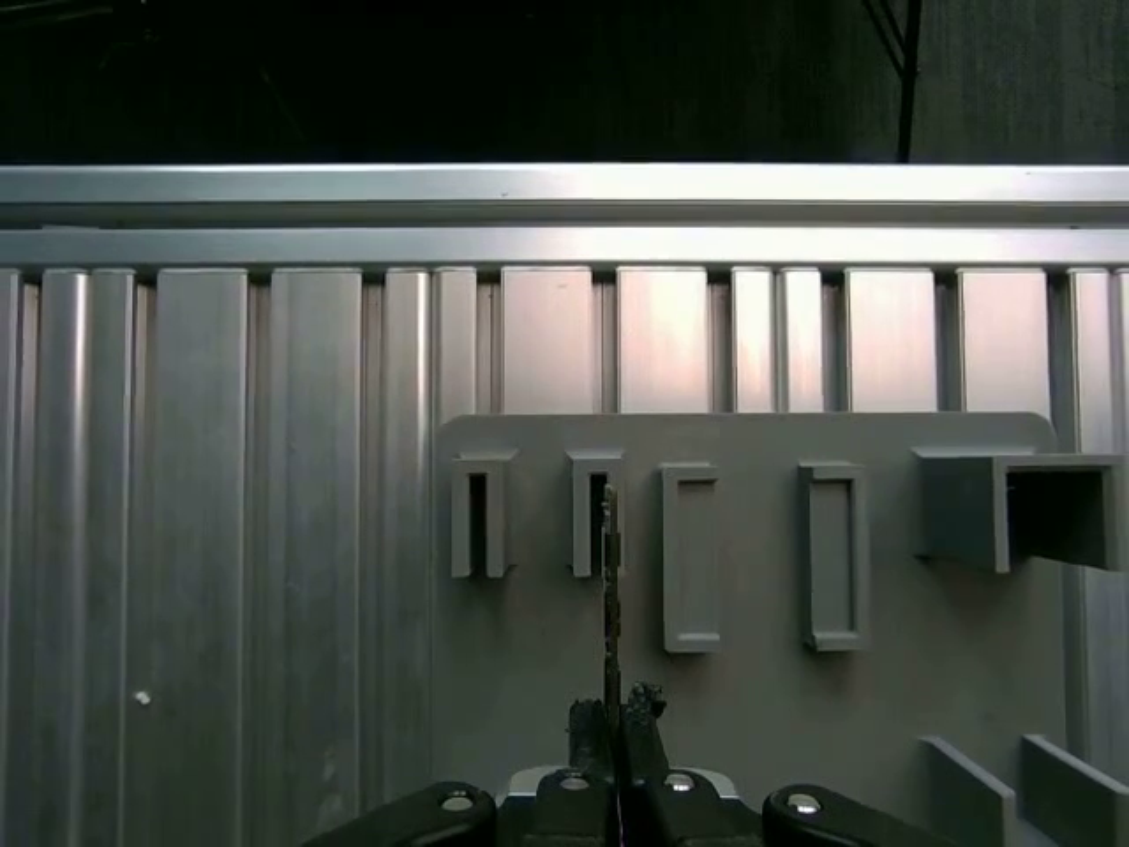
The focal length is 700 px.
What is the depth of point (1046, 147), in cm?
108.6
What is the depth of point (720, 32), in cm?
108.0
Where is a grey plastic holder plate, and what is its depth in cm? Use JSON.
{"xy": [734, 581], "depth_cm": 23.0}
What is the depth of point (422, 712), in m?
0.23
